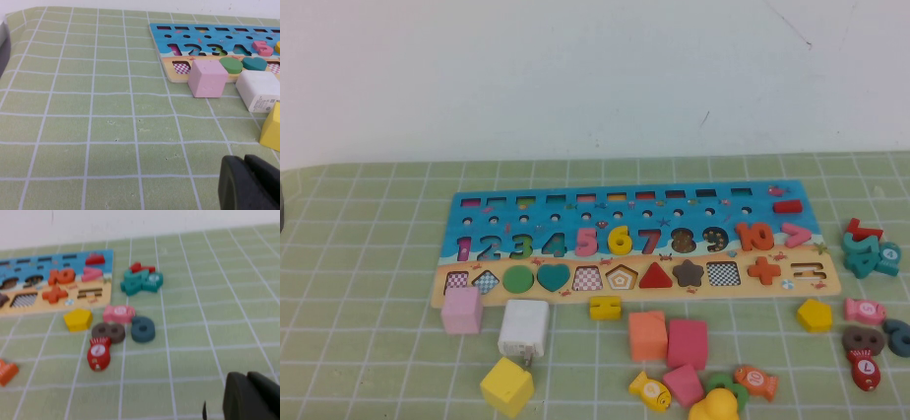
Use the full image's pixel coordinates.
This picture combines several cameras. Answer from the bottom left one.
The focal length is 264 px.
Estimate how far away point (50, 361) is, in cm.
28.5
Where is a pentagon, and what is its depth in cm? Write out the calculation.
Position in the image: (78, 318)
Edges: (64, 322), (93, 317)
Span in pixels = √((93 - 64)² + (322 - 317)²) = 29 px
Actual span ≈ 3.5 cm
Distance from the camera = focal length · actual span / span in pixels = 264 · 3.5 / 29 = 31.9 cm
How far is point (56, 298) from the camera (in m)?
0.36
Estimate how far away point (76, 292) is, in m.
0.38
